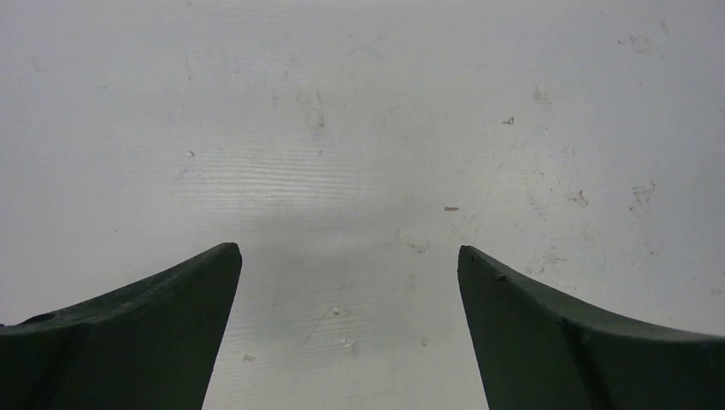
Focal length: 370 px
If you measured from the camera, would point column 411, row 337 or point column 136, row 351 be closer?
Point column 136, row 351

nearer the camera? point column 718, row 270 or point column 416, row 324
Point column 416, row 324

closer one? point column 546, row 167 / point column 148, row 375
Point column 148, row 375

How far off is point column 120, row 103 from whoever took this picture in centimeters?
Approximately 25.5 cm

